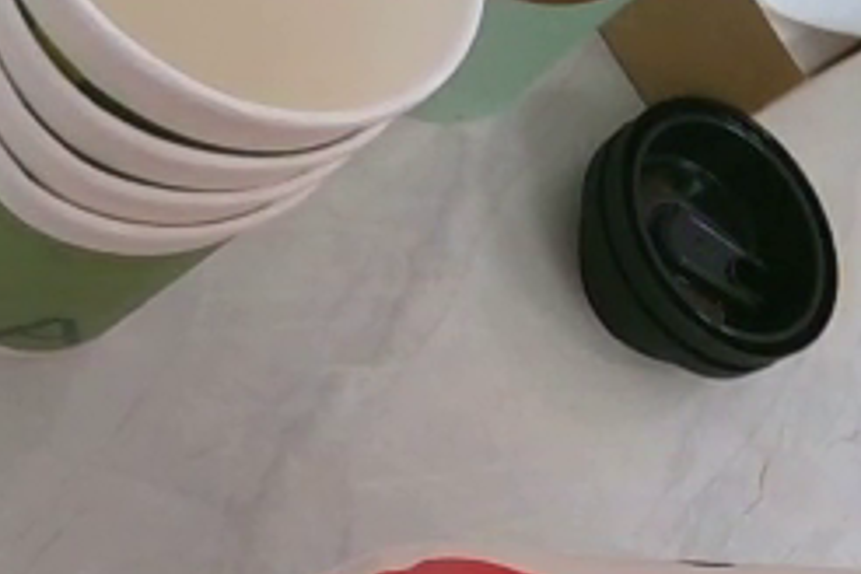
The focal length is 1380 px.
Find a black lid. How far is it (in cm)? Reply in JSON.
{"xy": [708, 257], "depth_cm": 44.4}
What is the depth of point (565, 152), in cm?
45.6
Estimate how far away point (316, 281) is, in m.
0.400
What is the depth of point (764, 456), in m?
0.459
